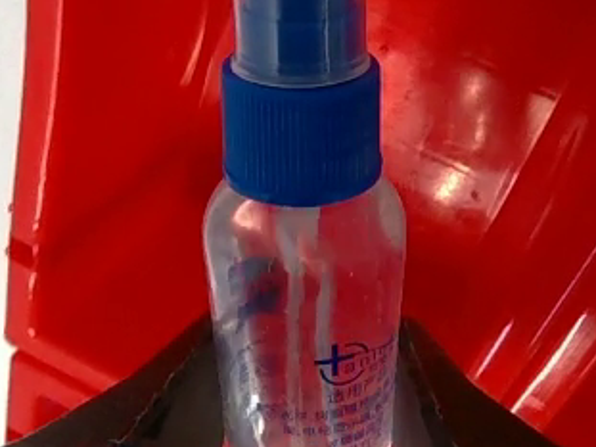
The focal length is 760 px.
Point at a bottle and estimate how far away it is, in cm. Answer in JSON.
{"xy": [303, 227], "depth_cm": 10.9}
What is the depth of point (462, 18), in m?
0.198
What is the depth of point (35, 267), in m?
0.185
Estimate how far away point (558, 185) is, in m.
0.212
